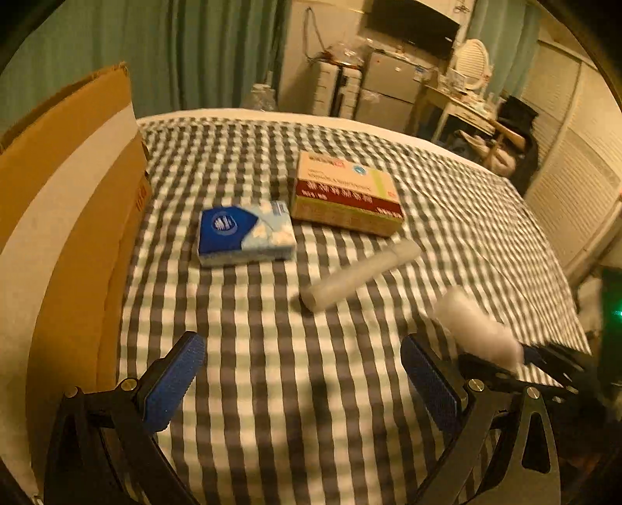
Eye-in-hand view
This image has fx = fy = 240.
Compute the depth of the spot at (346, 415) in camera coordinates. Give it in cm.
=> 12.7 centimetres
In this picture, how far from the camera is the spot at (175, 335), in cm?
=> 14.2 centimetres
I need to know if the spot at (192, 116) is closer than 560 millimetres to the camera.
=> yes
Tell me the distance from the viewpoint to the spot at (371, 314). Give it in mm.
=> 172 millimetres
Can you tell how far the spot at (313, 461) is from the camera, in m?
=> 0.108 metres
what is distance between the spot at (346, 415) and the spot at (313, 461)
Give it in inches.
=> 1.5 inches
